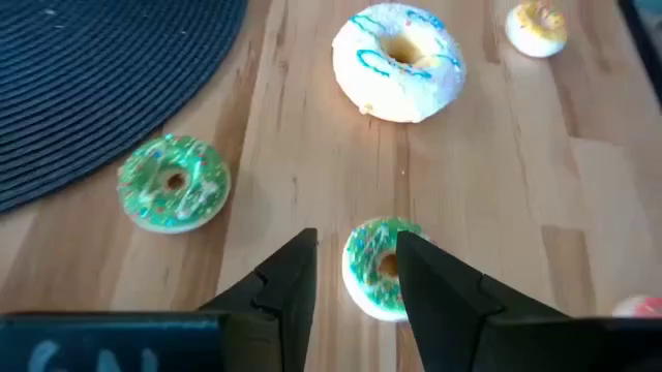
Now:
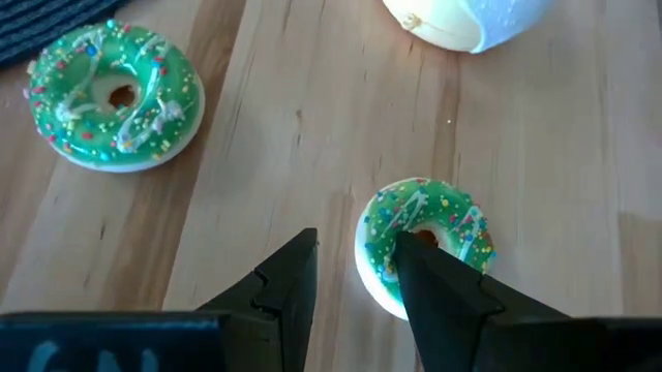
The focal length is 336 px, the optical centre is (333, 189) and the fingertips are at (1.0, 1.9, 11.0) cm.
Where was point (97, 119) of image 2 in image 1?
[164, 198]
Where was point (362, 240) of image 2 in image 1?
[347, 264]
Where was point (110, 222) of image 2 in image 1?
[171, 268]
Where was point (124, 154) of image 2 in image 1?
[181, 220]
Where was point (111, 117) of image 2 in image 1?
[172, 196]
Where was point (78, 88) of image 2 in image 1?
[150, 180]
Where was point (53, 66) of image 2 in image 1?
[135, 168]
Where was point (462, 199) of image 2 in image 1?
[413, 229]
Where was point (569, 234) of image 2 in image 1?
[505, 247]
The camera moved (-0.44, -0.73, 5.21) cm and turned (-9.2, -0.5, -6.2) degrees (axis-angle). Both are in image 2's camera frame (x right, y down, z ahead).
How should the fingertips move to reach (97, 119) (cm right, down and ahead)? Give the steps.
Match in image 1: (164, 198)
Lens distortion: small
Without the rotation = (164, 198) rotated by (9.2, 0.5, 6.2) degrees = (168, 126)
Disparity in x = 168 − 97 = 71 px
Pixels from centre = 168 − 333 = -165 px
Depth = (focal length × move right − pixels from centre × move ahead) / disparity = (336 × (-0.44) − (-165) × 5.21) / 71 = (-147.84 − (-859.65)) / 71 = 711.81 / 71 = 10.0 cm
Right of the camera = (x − centre x) × depth / focal length = (97 − 333) × 10.0 / 336 = -7.0 cm
Down from the camera = (y − centre y) × depth / focal length = (119 − 189) × 10.0 / 336 = -2.1 cm
Offset = (right, down, depth) − fingertips = (-7.0, -2.1, 10.0) − (1.0, 1.9, 11.0) = (-8.0, -4.0, -1.0) cm
If I closed now, would that point be between the fingertips? no
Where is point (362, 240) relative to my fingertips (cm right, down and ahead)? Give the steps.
Match in image 1: (347, 264)
Lens distortion: small
Without the rotation = (347, 264) rotated by (9.2, 0.5, 6.2) degrees = (344, 210)
Disparity in y = 210 − 240 = -30 px
Pixels from centre = 210 − 189 = 21 px
Depth = (focal length × move down − pixels from centre × move ahead) / disparity = (336 × (-0.73) − 21 × 5.21) / (-30) = (-245.28 − 109.41) / (-30) = -354.69 / (-30) = 11.8 cm
Right of the camera = (x − centre x) × depth / focal length = (362 − 333) × 11.8 / 336 = 1.0 cm
Down from the camera = (y − centre y) × depth / focal length = (240 − 189) × 11.8 / 336 = 1.8 cm
Offset = (right, down, depth) − fingertips = (1.0, 1.8, 11.8) − (1.0, 1.9, 11.0) = (0.0, -0.1, 0.8) cm
If I closed now, would that point be between the fingertips? maybe
